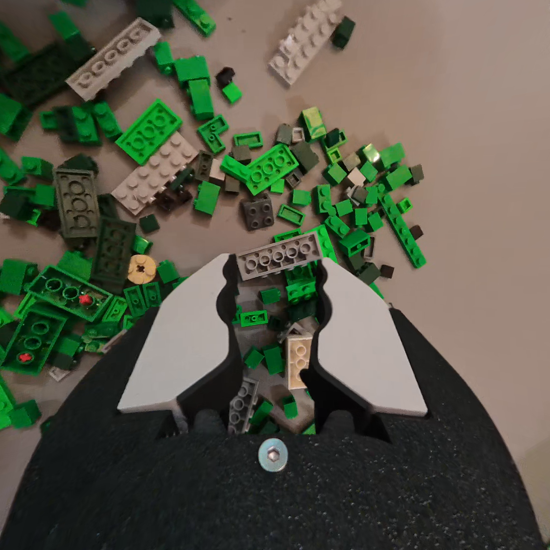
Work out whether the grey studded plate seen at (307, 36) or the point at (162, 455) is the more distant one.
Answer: the grey studded plate seen at (307, 36)
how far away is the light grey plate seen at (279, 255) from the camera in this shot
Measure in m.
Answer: 0.145 metres
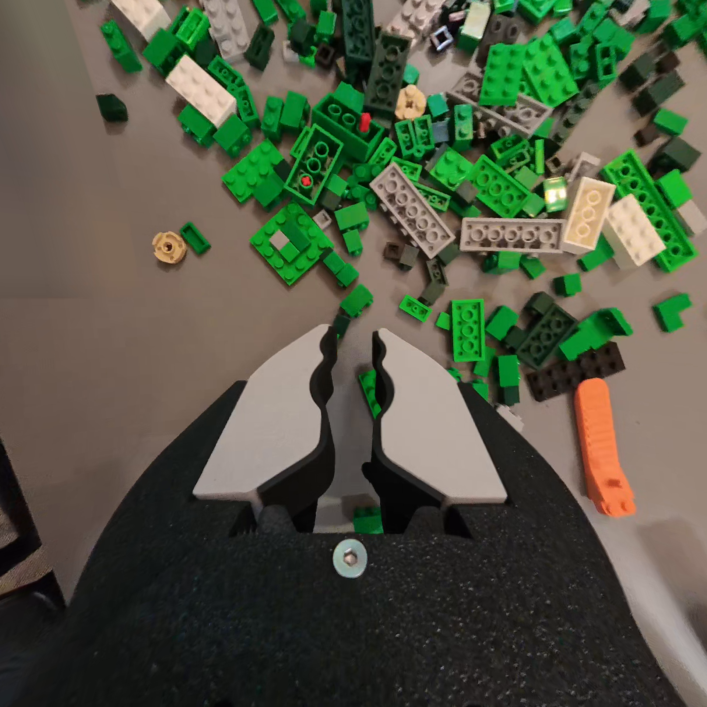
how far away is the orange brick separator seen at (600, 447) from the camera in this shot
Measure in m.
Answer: 0.157 metres
